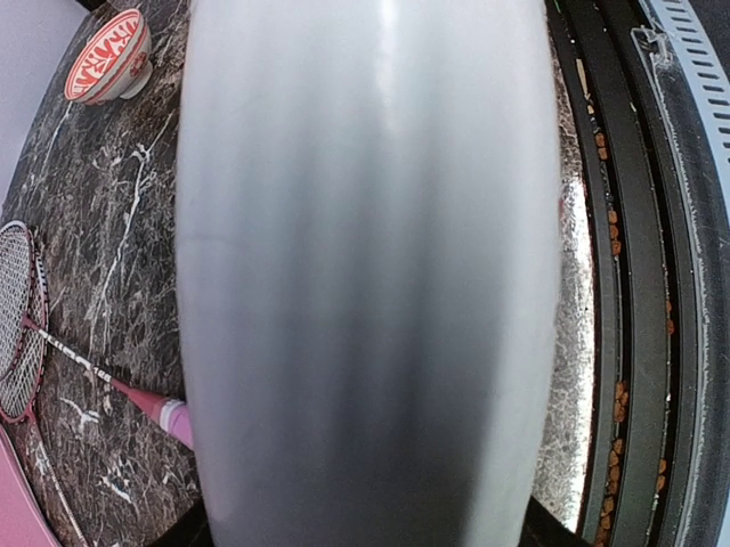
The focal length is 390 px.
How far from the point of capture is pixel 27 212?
0.38 metres

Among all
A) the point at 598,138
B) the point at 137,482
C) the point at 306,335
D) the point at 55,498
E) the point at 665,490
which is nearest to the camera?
the point at 306,335

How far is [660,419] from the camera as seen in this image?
145 mm

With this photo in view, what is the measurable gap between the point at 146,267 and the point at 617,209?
0.32 metres

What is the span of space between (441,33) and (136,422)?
299mm

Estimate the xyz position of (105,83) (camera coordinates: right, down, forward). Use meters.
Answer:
(-0.232, -0.178, 0.282)

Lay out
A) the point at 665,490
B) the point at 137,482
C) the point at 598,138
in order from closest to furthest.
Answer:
the point at 665,490
the point at 598,138
the point at 137,482

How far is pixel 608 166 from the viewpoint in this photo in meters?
0.18

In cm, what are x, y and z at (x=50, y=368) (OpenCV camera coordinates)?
(-29.8, 9.1, 29.5)

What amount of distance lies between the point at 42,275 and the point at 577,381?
0.47 meters

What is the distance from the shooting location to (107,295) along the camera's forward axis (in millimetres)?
280

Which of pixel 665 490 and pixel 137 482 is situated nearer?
pixel 665 490

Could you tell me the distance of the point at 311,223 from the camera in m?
0.05

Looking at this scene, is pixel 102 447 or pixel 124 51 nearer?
pixel 102 447

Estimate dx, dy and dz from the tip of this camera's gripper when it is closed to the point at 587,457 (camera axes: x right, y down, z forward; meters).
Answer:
(0.111, 0.035, 0.061)

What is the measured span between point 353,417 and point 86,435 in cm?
33.4

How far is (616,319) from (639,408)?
0.05m

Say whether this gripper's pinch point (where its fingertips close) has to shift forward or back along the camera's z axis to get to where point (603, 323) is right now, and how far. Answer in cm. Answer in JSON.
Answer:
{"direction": "forward", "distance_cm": 7.3}

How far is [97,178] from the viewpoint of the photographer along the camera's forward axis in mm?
324

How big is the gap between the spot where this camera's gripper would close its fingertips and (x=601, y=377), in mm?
136

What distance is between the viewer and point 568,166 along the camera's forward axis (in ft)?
0.61

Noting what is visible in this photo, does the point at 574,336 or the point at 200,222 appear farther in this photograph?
the point at 574,336

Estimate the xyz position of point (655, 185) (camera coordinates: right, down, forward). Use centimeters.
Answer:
(16.4, -4.9, 16.7)

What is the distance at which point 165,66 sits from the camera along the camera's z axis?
32.9cm

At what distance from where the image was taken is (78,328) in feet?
0.94

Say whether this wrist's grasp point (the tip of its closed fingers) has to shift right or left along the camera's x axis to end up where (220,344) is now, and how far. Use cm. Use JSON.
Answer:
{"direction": "left", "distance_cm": 2.1}

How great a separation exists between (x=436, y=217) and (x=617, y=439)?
7.27 inches
